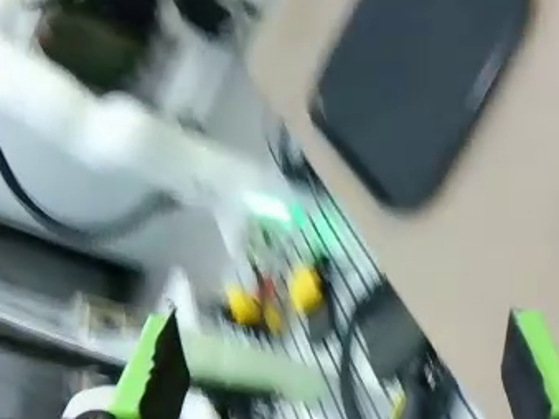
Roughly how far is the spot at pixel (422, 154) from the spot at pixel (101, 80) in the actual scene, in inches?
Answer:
~151.3in
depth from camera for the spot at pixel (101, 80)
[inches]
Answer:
~159.0in
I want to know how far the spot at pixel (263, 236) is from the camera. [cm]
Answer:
~108.3cm
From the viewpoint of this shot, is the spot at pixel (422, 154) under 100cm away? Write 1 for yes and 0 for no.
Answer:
1
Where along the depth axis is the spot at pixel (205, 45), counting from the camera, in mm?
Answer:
~4380mm
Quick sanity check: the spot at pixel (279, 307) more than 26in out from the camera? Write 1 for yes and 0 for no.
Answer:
1
